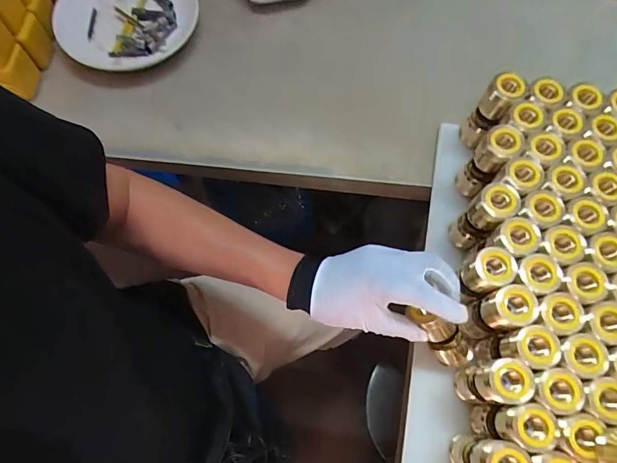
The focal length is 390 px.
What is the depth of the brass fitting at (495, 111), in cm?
47.8
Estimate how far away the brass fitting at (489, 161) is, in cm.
45.9
